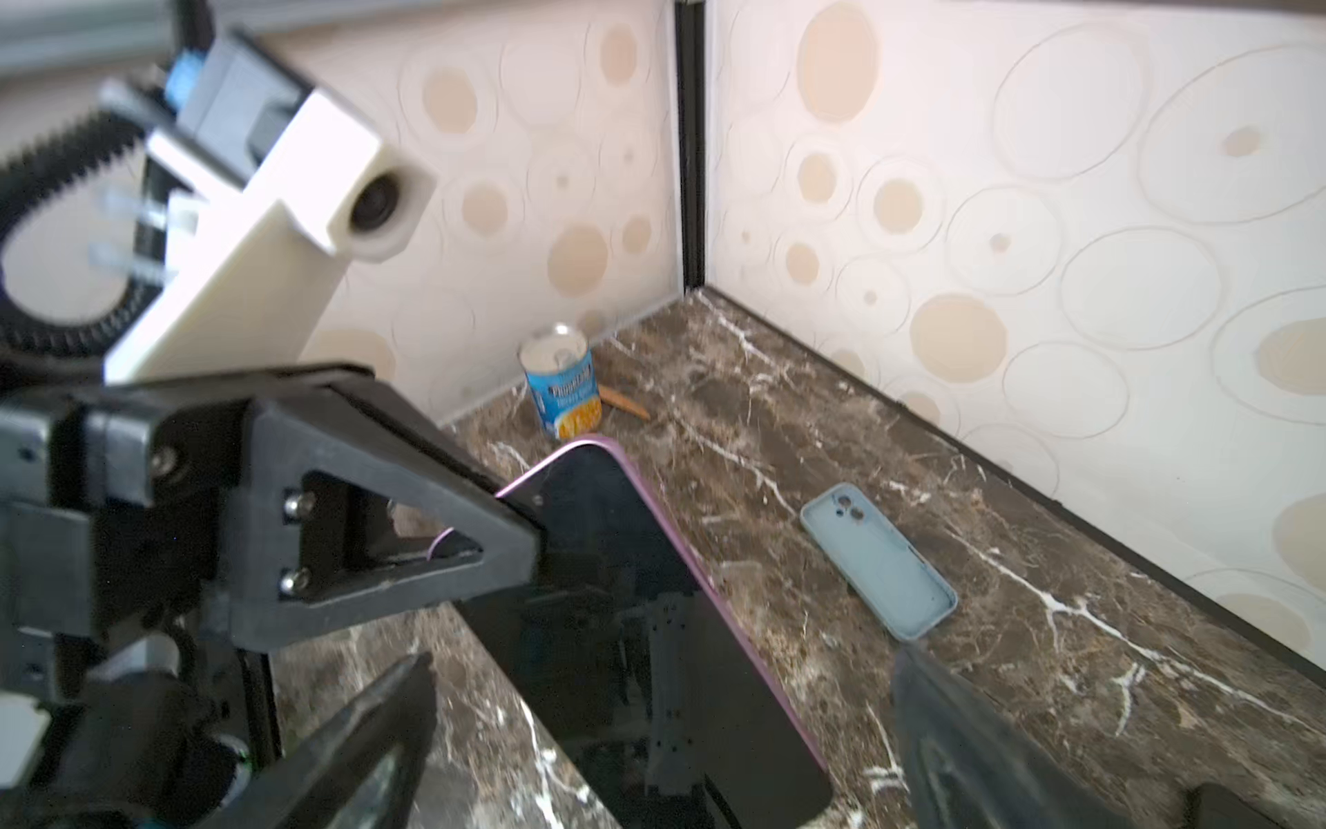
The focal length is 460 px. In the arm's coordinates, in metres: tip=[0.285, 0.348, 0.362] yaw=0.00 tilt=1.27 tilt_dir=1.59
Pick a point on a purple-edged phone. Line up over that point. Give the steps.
Purple-edged phone: at (619, 646)
Spot straight below the gripper: (674, 761)
Offset right in the picture ~ -0.015 m
Offset up in the picture ~ 0.023 m
Picture right, in the arm's axes = (cos(yaw), sin(yaw)) = (cos(0.00), sin(0.00)) = (1.000, 0.000)
Picture up, in the arm's axes = (-sin(yaw), cos(yaw)) = (0.000, 1.000)
Move = offset right * picture right + offset up * picture up = -0.015 * (1.000, 0.000) + 0.023 * (0.000, 1.000) = (-0.015, 0.023) m
Goal = tip + move = (0.285, 0.348) + (-0.015, 0.023) = (0.270, 0.371) m
Length of the move = sqrt((-0.015)**2 + 0.023**2) = 0.027 m
Lined up before the move (within 0.02 m)? 0.027 >= 0.02, so no
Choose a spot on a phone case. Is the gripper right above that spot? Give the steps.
Phone case: at (895, 579)
Spot straight below the gripper: (674, 761)
Offset right in the picture ~ 0.208 m
Offset up in the picture ~ 0.185 m
Picture right, in the arm's axes = (cos(yaw), sin(yaw)) = (cos(0.00), sin(0.00)) = (1.000, 0.000)
Picture up, in the arm's axes = (-sin(yaw), cos(yaw)) = (0.000, 1.000)
Move = offset right * picture right + offset up * picture up = 0.208 * (1.000, 0.000) + 0.185 * (0.000, 1.000) = (0.208, 0.185) m
Goal = tip + move = (0.285, 0.348) + (0.208, 0.185) = (0.493, 0.533) m
Length of the move = sqrt(0.208**2 + 0.185**2) = 0.278 m
Lined up (within 0.02 m)? 0.278 >= 0.02, so no
